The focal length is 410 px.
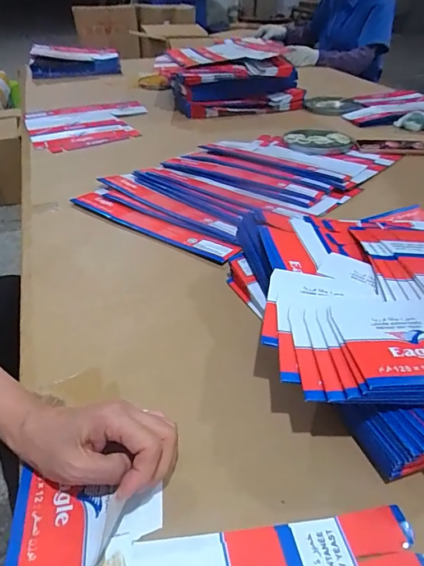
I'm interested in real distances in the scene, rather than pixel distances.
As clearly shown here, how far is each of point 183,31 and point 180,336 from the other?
2.036 meters

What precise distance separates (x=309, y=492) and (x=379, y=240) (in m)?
0.329

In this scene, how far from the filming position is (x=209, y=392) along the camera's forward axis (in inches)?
16.41

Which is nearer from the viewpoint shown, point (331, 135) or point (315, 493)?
point (315, 493)

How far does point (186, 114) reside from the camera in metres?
1.164

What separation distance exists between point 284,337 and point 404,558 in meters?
0.185

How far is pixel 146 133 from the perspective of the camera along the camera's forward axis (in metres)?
1.064

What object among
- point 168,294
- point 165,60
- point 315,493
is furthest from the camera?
point 165,60

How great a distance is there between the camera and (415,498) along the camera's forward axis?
326 mm

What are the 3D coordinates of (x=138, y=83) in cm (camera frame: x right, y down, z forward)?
(-25.3, -68.6, 140.2)

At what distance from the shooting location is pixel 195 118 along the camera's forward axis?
3.757ft

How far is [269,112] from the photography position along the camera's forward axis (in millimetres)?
1183

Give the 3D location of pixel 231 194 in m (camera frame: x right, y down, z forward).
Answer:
(0.038, -0.167, 0.766)

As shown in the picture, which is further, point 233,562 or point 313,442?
point 313,442

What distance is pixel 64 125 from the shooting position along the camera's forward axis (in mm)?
1089

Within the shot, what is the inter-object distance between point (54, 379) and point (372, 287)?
35.5cm

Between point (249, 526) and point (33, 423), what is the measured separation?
187 millimetres

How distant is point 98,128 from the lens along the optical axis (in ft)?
3.525

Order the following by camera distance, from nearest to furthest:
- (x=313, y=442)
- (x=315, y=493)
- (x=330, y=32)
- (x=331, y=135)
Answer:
1. (x=315, y=493)
2. (x=313, y=442)
3. (x=331, y=135)
4. (x=330, y=32)

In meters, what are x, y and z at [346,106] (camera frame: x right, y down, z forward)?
(0.394, -0.515, 1.186)

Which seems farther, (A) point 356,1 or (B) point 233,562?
(A) point 356,1

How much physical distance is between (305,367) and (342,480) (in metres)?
0.096

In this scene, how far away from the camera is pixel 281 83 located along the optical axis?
45.77 inches
